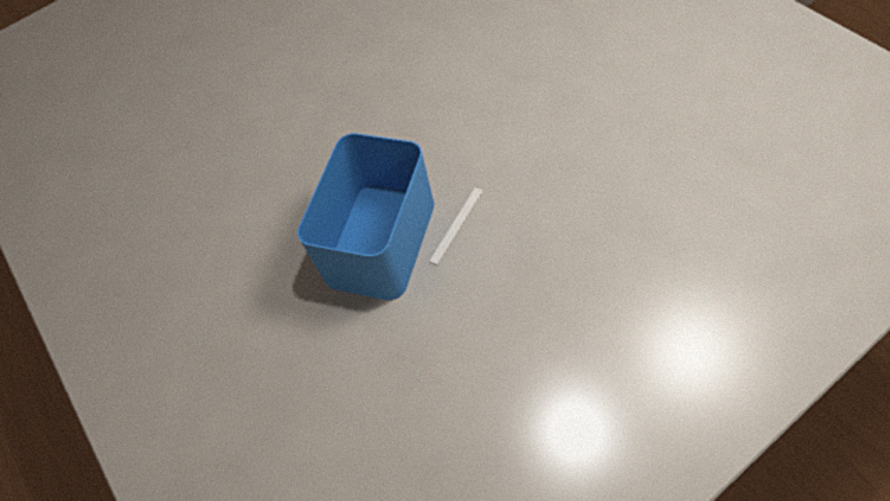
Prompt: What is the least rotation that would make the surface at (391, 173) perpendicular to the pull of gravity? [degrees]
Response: 90°.

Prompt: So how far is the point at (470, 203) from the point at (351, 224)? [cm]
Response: 12.8 centimetres.

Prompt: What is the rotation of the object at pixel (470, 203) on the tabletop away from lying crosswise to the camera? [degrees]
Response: 61°.

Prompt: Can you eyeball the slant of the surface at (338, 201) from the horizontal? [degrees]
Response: 90°.

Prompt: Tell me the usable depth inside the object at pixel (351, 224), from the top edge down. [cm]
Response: 8.5 centimetres.

